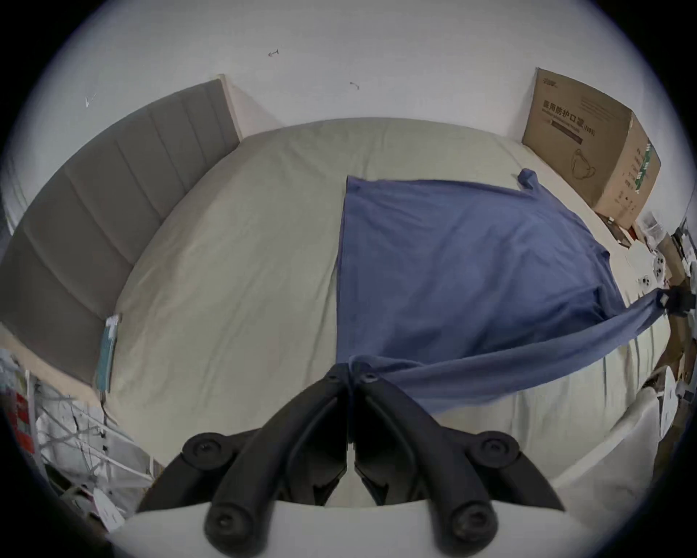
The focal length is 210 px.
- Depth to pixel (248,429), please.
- 163 mm
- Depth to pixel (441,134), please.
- 593 mm
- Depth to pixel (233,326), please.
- 233 mm
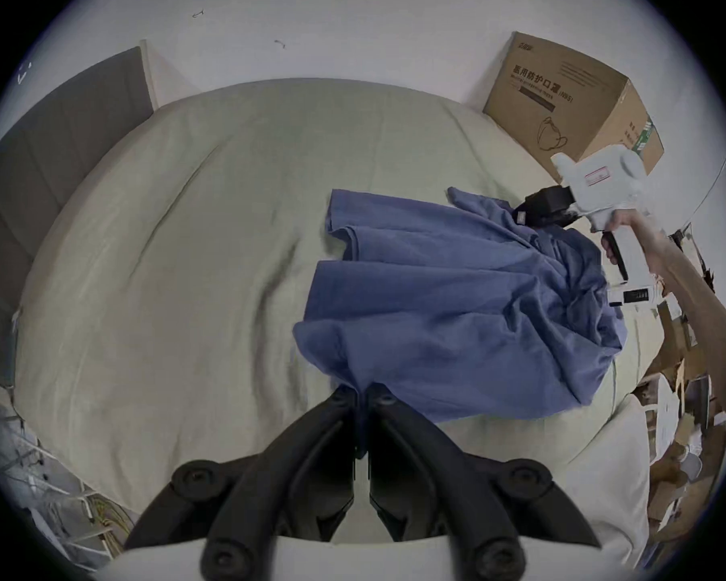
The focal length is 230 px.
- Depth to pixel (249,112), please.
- 377 mm
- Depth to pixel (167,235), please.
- 193 mm
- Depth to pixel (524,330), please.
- 185 mm
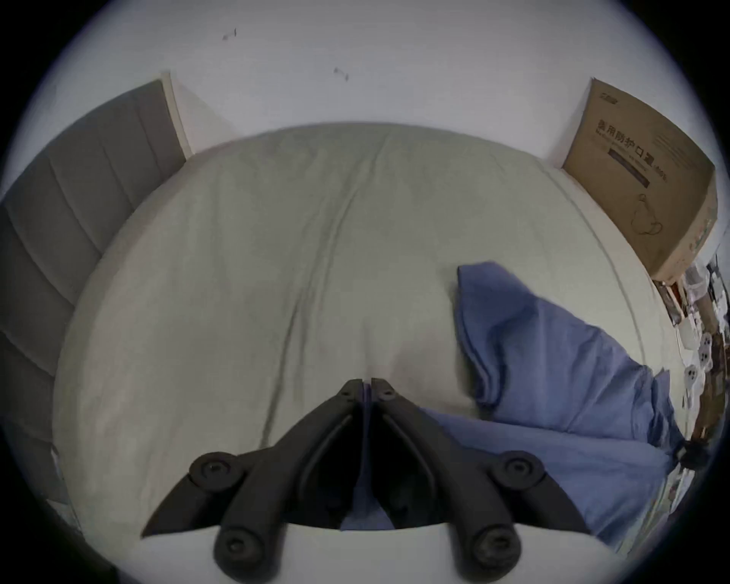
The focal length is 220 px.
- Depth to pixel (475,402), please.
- 132 mm
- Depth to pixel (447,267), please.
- 200 mm
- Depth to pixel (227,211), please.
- 257 mm
